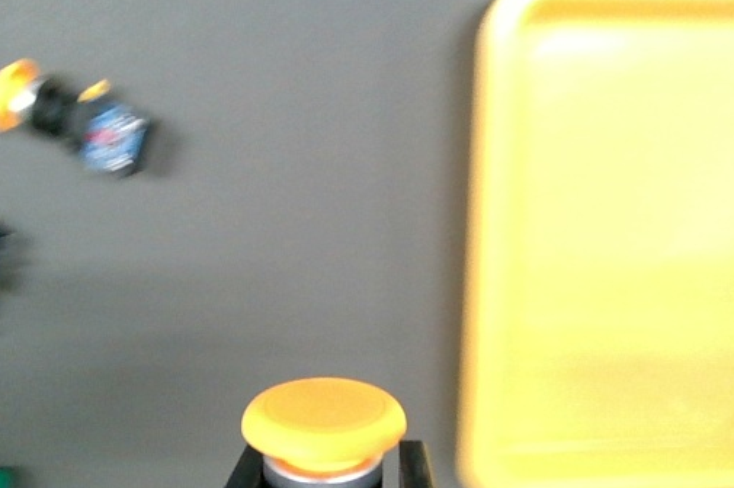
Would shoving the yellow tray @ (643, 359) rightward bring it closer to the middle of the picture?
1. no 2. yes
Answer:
1
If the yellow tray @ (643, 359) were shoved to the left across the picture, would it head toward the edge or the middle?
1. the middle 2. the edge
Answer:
1
